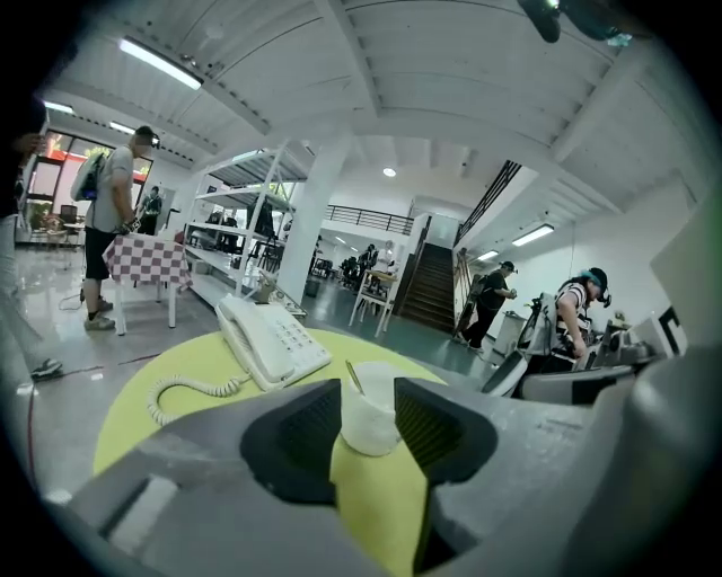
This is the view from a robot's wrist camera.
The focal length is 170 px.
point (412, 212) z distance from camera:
5.6 meters
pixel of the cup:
(369, 419)
